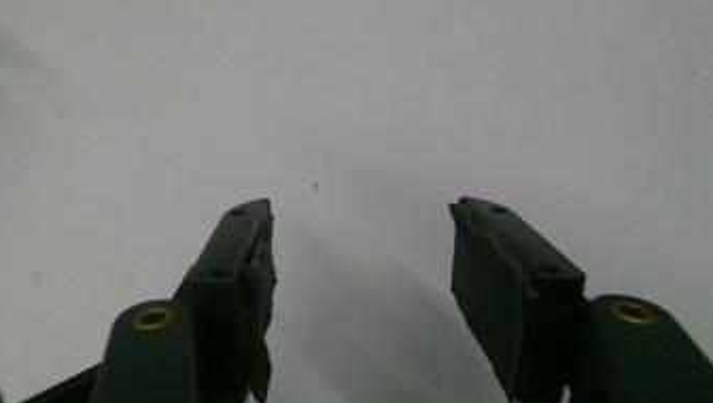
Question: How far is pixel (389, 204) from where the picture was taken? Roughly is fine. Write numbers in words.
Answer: fourteen centimetres

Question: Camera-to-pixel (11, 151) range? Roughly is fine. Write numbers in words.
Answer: fifteen centimetres

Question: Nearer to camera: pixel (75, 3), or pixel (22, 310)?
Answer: pixel (22, 310)

